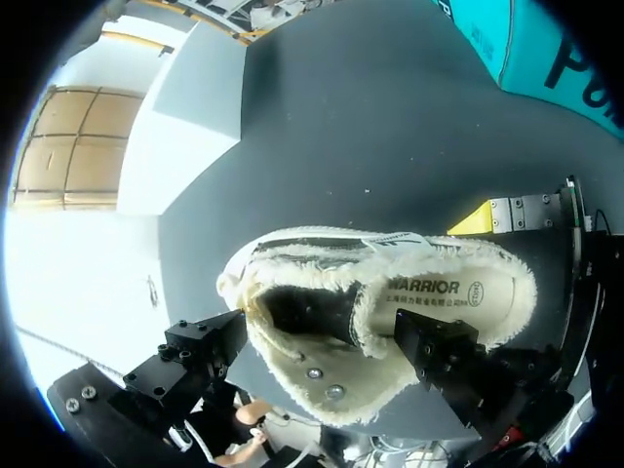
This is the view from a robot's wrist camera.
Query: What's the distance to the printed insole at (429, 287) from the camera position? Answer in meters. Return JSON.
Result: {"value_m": 0.125}
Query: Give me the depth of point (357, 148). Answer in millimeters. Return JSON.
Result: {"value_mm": 176}
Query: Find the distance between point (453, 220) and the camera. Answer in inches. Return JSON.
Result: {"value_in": 5.3}
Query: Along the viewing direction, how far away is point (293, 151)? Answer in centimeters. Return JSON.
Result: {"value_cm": 21.3}
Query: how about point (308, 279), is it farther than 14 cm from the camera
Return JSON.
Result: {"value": false}
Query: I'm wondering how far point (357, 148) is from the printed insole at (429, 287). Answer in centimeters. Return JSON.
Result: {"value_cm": 13.3}
